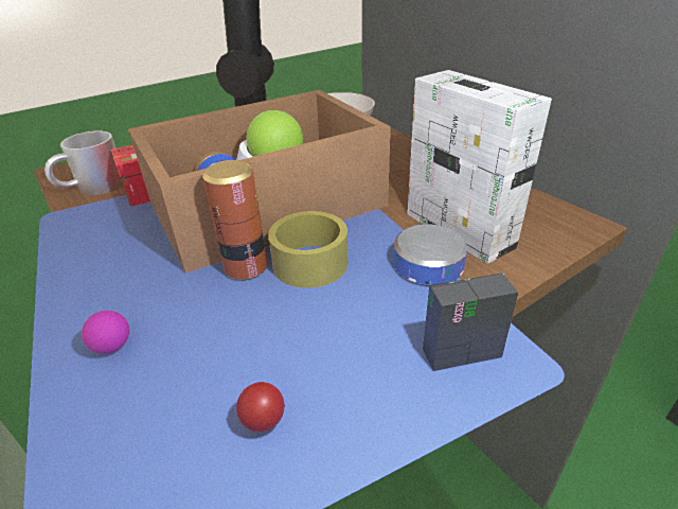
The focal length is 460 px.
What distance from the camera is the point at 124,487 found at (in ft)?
1.163

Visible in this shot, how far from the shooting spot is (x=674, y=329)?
171.5cm

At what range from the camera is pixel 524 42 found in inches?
30.92

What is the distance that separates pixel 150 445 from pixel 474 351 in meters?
0.292

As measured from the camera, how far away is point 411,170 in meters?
0.617

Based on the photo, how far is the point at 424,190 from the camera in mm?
610

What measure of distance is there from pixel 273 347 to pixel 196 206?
18.9cm

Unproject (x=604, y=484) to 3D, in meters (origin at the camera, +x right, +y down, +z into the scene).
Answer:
(0.724, 0.626, 1.265)

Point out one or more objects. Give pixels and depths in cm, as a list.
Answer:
- ball (260, 406): 36.6 cm
- box (475, 158): 51.7 cm
- mug (88, 163): 71.4 cm

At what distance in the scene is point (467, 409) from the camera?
0.399 meters

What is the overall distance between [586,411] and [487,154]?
73.9cm

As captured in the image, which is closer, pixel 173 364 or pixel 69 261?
pixel 173 364

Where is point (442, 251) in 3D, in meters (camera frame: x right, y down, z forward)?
(0.117, -0.003, 0.526)

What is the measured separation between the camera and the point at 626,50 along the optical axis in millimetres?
665

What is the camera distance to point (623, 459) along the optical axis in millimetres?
1319

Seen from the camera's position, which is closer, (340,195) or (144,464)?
(144,464)

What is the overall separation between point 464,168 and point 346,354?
25.4 cm
